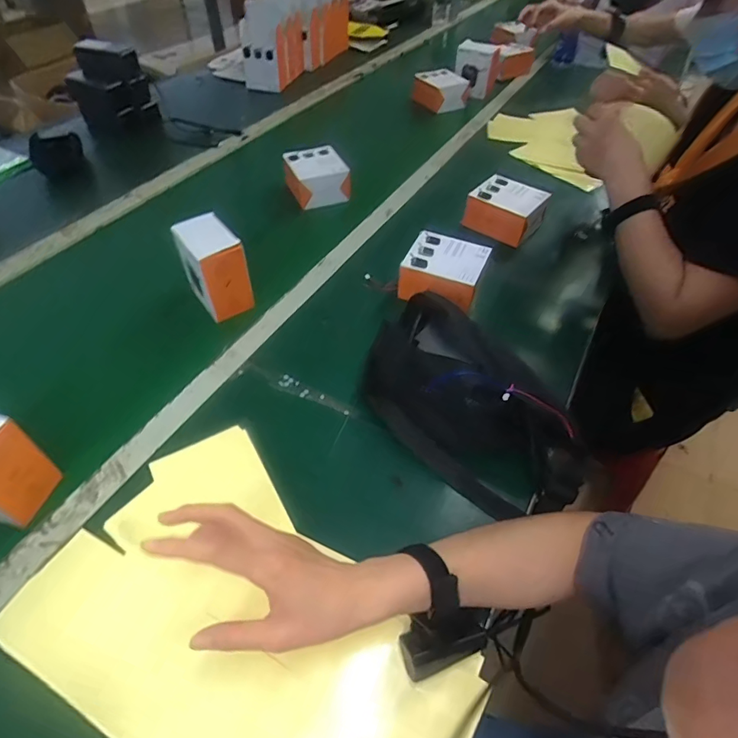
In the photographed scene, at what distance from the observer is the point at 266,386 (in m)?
0.61

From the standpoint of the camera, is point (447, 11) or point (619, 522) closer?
point (619, 522)

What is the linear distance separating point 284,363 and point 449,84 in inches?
36.53

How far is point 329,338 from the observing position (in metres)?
0.68

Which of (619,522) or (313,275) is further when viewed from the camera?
(313,275)

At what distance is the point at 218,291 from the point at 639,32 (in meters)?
1.22

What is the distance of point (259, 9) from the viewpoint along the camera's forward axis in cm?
113.6

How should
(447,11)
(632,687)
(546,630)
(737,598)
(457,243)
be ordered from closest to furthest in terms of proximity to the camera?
(737,598), (632,687), (546,630), (457,243), (447,11)

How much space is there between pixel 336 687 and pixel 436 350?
329 mm

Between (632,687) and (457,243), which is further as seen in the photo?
(457,243)

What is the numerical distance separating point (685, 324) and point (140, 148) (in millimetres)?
1175

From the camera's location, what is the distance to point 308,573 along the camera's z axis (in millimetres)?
357

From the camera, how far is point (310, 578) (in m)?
0.36

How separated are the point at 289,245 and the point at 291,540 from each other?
1370 millimetres

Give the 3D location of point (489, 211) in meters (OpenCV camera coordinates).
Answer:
(0.208, -0.271, 0.803)

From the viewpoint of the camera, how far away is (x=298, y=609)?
34.7 centimetres

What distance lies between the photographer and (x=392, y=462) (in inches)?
21.10

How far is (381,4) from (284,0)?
57.4 cm

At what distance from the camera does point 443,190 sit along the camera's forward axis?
0.98m

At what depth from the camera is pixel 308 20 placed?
1257 millimetres

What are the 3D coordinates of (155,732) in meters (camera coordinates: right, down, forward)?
(-0.172, 0.292, 0.376)

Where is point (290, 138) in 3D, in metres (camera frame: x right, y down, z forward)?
(-0.233, -0.686, 1.388)

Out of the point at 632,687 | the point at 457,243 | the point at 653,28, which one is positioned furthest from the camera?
the point at 653,28
